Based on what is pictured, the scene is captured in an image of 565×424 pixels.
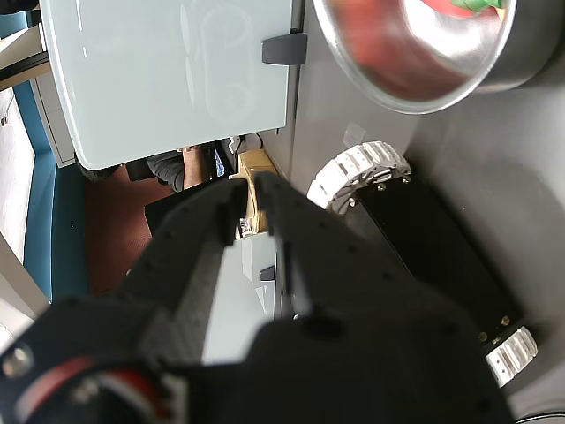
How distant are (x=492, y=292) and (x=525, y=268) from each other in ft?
0.127

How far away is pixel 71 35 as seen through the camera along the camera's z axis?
1.375 feet

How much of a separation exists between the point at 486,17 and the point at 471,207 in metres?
0.178

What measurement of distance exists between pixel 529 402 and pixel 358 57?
36.1 cm

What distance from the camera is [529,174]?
0.798 ft

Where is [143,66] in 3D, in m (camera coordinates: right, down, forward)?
(-0.189, -0.215, 0.494)

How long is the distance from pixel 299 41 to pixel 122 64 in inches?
10.43

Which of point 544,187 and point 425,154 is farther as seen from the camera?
point 425,154

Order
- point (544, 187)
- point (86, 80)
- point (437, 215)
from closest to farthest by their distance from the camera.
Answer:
point (544, 187) < point (437, 215) < point (86, 80)

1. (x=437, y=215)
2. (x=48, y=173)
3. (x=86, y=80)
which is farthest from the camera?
(x=48, y=173)

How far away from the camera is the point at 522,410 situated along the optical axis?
26.4 cm

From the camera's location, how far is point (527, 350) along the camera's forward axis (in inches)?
8.92

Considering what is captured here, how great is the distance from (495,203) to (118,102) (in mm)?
511

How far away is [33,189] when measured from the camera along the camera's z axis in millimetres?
3963

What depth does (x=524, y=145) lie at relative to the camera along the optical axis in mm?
240

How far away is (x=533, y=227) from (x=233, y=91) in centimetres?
47.3

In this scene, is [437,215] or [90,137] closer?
[437,215]

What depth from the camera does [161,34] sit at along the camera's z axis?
47.1 cm

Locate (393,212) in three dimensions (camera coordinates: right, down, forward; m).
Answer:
(0.106, -0.002, 0.326)

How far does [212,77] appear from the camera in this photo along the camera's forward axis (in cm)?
54.4

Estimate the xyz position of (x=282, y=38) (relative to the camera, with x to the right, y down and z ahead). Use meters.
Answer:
(0.013, -0.262, 0.518)

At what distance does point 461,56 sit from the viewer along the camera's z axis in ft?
0.868
